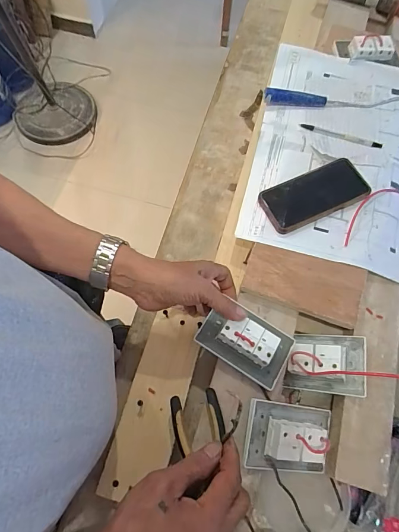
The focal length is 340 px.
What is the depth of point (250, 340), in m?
0.43
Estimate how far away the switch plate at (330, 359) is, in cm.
46.5
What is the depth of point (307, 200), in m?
0.53
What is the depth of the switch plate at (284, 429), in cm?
41.7
